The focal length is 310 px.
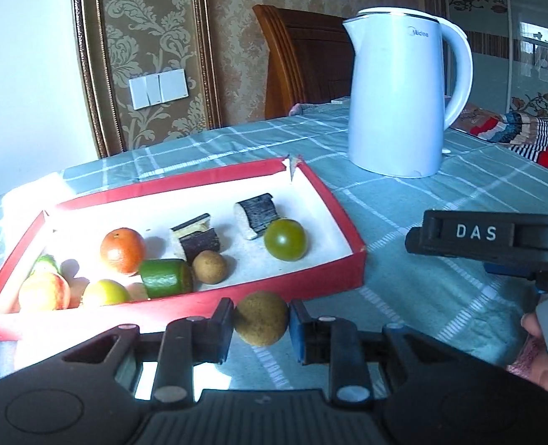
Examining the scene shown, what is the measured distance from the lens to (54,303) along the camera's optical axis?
0.185 metres

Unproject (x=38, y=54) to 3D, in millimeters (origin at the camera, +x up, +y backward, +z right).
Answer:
(436, -534, -595)

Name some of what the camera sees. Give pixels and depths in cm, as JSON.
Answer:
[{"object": "red box", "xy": [195, 302], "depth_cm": 18.6}, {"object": "green tomato", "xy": [285, 239], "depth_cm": 24.1}, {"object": "wooden chair", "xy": [303, 56], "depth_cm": 104.2}, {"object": "small brown round fruit", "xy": [262, 317], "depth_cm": 13.3}, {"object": "white electric kettle", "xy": [404, 94], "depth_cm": 35.3}, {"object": "yellow-green fruit", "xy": [106, 293], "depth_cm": 18.7}]

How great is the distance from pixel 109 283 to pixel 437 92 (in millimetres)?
436

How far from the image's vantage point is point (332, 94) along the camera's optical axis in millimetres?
1188

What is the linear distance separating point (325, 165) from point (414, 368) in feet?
1.293

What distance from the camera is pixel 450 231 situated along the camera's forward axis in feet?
0.459

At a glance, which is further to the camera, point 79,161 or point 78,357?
point 79,161

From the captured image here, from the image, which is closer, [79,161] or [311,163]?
[311,163]

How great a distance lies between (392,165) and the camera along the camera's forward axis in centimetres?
39.5

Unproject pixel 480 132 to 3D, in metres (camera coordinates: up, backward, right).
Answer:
(0.467, -1.303, 1.067)

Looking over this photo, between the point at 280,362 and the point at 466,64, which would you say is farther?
the point at 466,64

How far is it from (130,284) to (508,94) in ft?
11.890

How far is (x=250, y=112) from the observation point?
3.631 feet

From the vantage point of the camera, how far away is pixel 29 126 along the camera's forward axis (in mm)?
595

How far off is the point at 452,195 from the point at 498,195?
83mm

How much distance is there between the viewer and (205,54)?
2.756ft

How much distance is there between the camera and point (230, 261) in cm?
25.9
